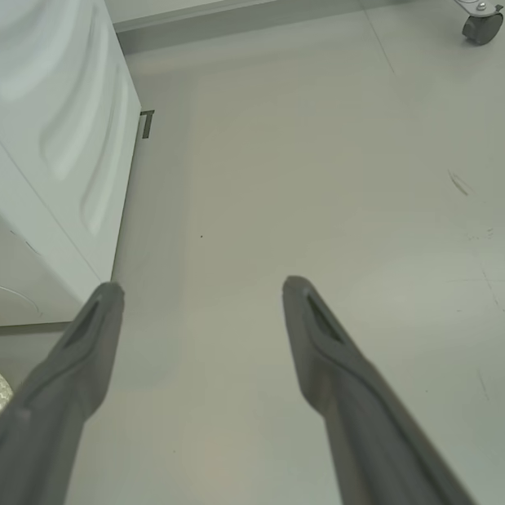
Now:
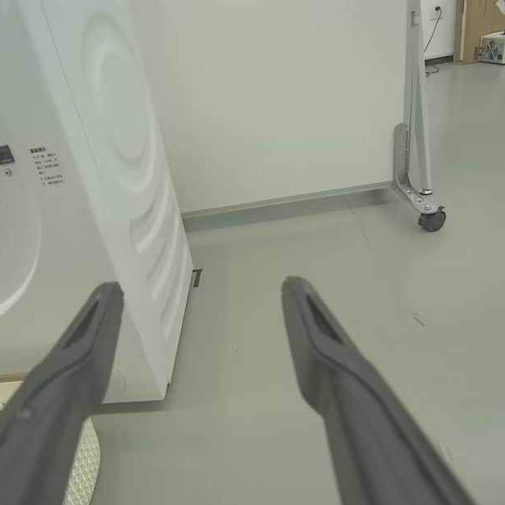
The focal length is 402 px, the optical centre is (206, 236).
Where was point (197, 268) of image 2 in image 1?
[146, 109]
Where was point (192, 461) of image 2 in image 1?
[140, 403]
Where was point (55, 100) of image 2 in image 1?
out of view
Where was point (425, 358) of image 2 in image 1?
[468, 242]
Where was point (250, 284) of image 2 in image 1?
[220, 131]
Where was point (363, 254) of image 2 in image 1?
[380, 82]
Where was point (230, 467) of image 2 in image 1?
[192, 413]
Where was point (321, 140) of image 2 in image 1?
out of view
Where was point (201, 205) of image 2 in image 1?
[146, 10]
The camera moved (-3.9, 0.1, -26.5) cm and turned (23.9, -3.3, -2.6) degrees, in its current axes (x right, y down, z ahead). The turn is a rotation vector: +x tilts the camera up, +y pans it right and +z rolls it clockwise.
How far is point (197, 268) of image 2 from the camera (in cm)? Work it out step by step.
Match in image 1: (146, 109)
Lens distortion: small
Without the rotation = (146, 109) rotated by (-23.9, 3.3, 2.6) degrees = (174, 279)
Disparity in x = 174 - 197 = -23 px
Pixels from centre = 174 - 206 = -32 px
Depth = (focal length * move right - pixels from centre * move ahead) / disparity = (402 * (-3.9) - (-32) * (-26.5)) / (-23) = (-1567.8 - 848) / (-23) = -2415.8 / (-23) = 105.0 cm
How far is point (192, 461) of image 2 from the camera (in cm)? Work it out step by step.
Match in image 1: (140, 403)
Lens distortion: small
Without the rotation = (140, 403) rotated by (-23.9, 3.3, 2.6) degrees = (131, 651)
Disparity in y = 651 - 461 = 190 px
Pixels from centre = 651 - 236 = 415 px
Depth = (focal length * move down - pixels from centre * move ahead) / disparity = (402 * 0.1 - 415 * (-26.5)) / 190 = (40.2 - (-10997.5)) / 190 = 11037.7 / 190 = 58.1 cm
